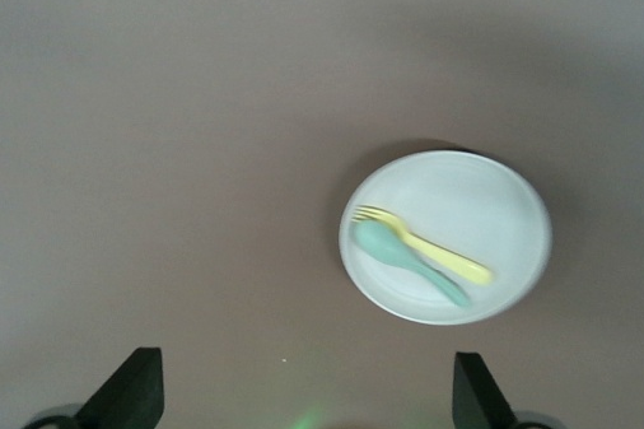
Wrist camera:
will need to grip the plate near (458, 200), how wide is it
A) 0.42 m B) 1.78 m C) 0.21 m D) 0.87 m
C)
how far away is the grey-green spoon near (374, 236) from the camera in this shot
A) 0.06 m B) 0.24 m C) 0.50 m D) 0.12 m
C)
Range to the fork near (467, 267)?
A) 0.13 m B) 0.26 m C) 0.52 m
C)
